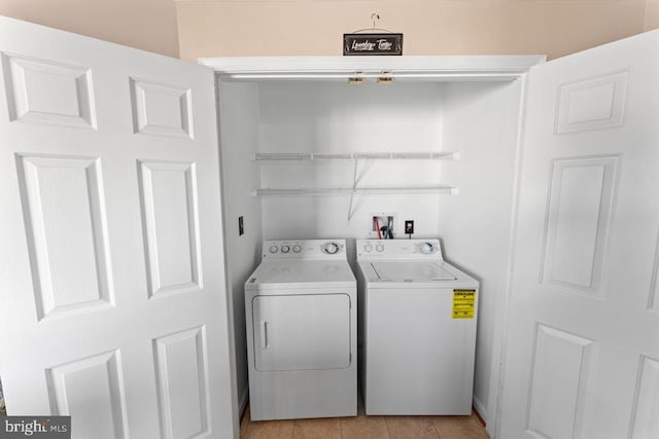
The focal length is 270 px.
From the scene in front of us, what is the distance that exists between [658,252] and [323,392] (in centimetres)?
172

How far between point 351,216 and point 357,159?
1.59ft

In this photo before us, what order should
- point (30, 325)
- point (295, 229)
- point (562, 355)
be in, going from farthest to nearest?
point (295, 229) > point (562, 355) > point (30, 325)

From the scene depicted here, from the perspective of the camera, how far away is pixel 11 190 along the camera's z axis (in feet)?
2.78

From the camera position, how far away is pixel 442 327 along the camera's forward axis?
5.41 feet

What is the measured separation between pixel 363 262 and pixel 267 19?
5.37 ft

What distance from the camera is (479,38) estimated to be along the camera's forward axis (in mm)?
1289

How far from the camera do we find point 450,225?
212 centimetres

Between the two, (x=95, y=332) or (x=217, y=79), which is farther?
(x=217, y=79)

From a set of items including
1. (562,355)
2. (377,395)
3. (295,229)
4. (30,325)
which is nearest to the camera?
(30,325)

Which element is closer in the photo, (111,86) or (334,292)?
(111,86)

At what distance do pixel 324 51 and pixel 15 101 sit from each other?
1.15 metres

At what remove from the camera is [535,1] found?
1270 millimetres

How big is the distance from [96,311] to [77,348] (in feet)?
0.45

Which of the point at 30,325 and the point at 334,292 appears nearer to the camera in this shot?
the point at 30,325

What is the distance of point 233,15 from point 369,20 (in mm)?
647

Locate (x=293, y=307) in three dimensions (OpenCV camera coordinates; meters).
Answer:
(-0.22, 0.54, 1.62)

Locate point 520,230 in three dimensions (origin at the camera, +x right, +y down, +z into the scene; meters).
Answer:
(0.98, 0.06, 1.37)

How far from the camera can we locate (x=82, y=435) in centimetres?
103

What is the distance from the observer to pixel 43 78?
0.87 metres

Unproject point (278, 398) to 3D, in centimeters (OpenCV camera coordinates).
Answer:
(-32, 113, 169)

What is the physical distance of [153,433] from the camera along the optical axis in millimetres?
1187

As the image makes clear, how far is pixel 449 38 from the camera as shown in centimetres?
128
